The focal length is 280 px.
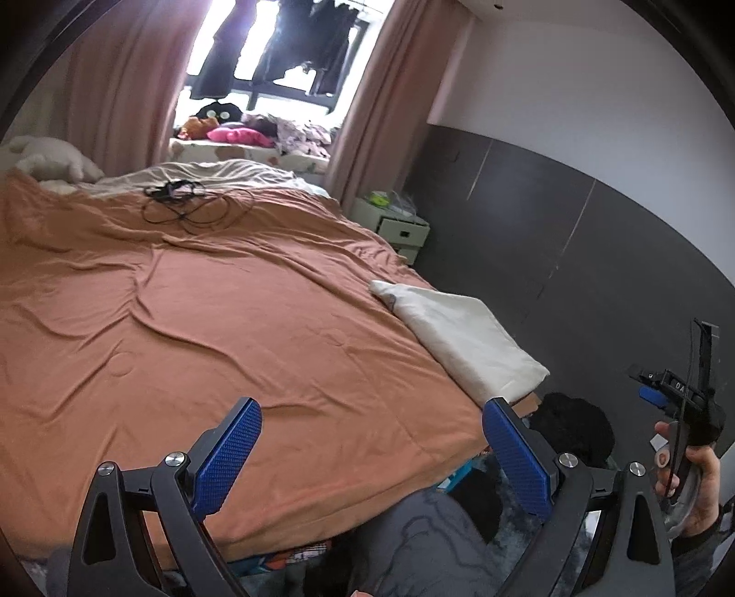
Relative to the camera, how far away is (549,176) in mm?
1189

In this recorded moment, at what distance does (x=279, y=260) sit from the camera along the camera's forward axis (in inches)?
29.58

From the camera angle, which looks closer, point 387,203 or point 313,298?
point 313,298

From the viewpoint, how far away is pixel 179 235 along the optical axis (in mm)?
709

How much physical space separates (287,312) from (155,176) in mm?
1100

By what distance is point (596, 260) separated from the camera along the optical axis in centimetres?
105.2

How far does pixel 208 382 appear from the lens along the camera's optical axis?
37.1 cm

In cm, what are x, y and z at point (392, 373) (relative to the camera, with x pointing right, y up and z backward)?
(4.3, -10.0, -51.3)

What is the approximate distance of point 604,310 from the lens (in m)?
1.036

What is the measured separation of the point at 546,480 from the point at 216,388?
41.5 centimetres

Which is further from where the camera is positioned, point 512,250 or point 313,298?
point 512,250

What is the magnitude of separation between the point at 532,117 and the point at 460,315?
1.479 meters

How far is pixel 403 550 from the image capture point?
250 millimetres

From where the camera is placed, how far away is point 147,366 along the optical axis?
34.6 centimetres

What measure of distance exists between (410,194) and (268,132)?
1165 millimetres

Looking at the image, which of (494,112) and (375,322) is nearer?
(375,322)

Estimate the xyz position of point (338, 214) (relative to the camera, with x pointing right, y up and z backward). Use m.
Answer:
(-0.145, 0.487, -1.270)

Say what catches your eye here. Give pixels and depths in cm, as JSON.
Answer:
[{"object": "rust-orange bedspread", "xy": [206, 322], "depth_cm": 46.9}]
